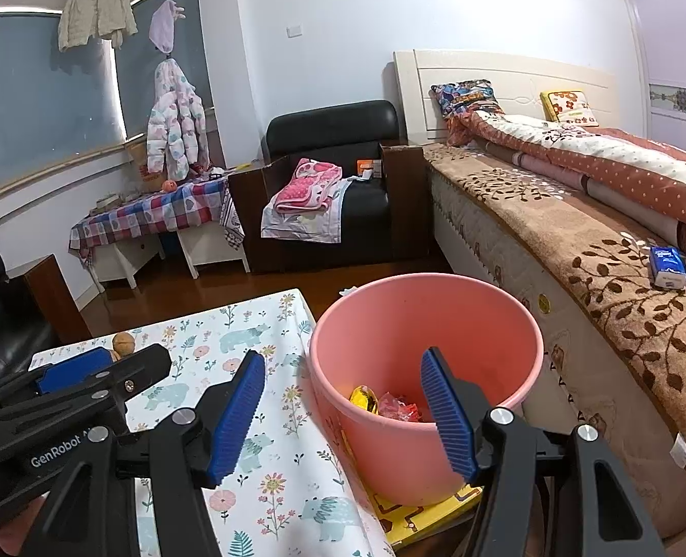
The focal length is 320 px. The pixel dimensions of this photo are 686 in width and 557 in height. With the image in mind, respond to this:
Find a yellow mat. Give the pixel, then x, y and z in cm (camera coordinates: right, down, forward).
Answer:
[423,514], at (10.3, 30.2, 31.0)

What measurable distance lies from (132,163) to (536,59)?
3.17m

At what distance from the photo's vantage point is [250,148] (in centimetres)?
187.6

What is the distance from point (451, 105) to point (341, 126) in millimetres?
654

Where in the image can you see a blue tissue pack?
(667, 267)

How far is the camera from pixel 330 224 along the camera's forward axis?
1.37 metres

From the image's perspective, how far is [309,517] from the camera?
0.559 ft

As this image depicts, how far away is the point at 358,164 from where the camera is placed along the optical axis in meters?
1.60

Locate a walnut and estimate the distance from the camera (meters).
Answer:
(124,344), 0.351 meters

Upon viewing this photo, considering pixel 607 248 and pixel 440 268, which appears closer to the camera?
pixel 607 248

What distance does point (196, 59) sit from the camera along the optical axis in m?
1.64

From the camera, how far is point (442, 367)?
104 mm

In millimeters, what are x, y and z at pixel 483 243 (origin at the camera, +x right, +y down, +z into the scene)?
(379, -95, 793)

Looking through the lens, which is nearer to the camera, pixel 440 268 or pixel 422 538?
pixel 422 538

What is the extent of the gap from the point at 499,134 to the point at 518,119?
37.0 cm

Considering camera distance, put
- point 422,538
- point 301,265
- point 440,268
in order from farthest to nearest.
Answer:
point 301,265, point 440,268, point 422,538

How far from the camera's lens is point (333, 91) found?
176.8cm

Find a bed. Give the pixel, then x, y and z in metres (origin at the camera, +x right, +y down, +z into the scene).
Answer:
(597,253), at (0.404, -0.037, 0.379)

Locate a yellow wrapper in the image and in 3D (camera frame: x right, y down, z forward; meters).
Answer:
(364, 398), at (0.026, 0.142, 0.357)

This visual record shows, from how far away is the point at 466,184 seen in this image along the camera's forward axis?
2.845 ft

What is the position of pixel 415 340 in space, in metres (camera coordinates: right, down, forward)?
(0.096, 0.082, 0.405)

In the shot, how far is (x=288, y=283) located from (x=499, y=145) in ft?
3.73

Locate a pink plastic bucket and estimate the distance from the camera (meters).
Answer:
(384,332), 0.391 meters
